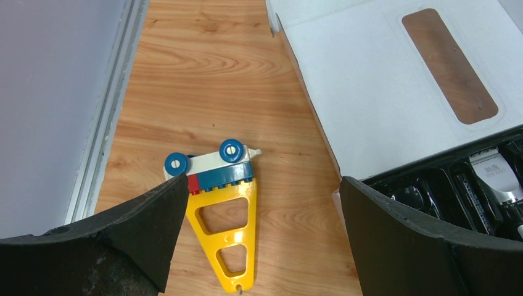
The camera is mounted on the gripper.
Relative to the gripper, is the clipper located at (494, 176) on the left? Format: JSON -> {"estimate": false}
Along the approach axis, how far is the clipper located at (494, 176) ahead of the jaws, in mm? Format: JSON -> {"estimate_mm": 77}
